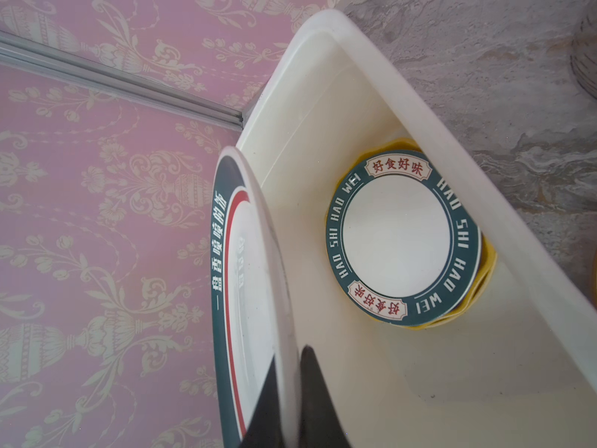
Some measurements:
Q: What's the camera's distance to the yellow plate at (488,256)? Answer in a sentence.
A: The yellow plate at (488,256) is at a depth of 0.220 m.
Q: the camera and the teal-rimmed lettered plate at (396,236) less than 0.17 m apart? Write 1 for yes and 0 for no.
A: 0
